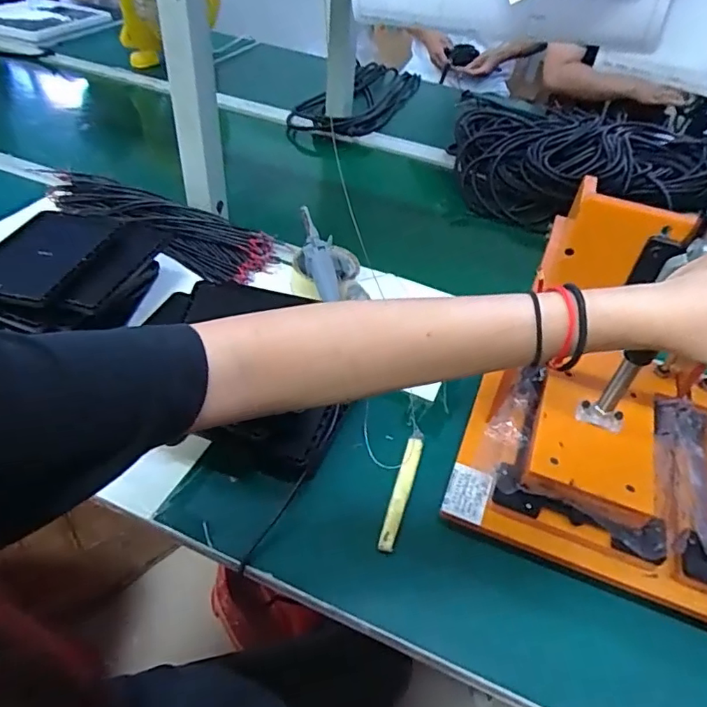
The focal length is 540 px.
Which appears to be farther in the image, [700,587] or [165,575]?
[165,575]

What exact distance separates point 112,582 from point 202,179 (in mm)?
816

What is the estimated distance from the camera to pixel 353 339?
0.306m

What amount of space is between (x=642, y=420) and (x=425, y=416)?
209 millimetres

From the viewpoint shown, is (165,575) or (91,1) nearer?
(165,575)

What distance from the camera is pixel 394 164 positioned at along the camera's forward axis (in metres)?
1.211

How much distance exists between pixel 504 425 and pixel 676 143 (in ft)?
2.830

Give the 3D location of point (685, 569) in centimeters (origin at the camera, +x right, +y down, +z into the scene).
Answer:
(27.3, 17.7, 44.2)

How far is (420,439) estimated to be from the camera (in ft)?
1.801

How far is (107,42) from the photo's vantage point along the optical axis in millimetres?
1434

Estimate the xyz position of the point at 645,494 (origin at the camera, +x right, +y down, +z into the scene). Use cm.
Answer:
(24.6, 11.9, 45.5)

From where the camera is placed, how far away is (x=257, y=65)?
4.913 ft

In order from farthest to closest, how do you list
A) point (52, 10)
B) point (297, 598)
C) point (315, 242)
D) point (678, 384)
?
point (52, 10)
point (315, 242)
point (678, 384)
point (297, 598)

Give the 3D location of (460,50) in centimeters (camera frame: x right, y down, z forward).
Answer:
(36.0, -102.4, 182.4)

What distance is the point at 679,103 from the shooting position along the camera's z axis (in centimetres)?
153.7

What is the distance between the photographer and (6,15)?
148.0cm

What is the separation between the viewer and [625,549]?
1.482ft

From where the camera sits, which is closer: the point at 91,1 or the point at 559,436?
the point at 559,436

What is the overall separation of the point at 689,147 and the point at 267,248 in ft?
2.823

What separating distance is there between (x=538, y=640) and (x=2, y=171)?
3.316 ft

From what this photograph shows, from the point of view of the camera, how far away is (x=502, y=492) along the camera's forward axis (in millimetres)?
469

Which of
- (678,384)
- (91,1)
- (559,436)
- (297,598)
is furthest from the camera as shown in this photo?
(91,1)
